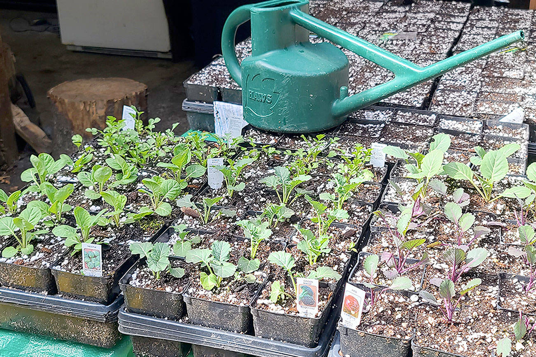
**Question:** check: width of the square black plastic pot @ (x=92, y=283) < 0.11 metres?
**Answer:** Yep.

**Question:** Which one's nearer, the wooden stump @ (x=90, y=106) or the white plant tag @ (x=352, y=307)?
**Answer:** The white plant tag.

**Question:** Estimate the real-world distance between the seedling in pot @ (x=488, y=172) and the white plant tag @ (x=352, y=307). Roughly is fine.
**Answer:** Roughly 0.4 metres.

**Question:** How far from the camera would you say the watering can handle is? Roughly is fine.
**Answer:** Roughly 1.6 metres.

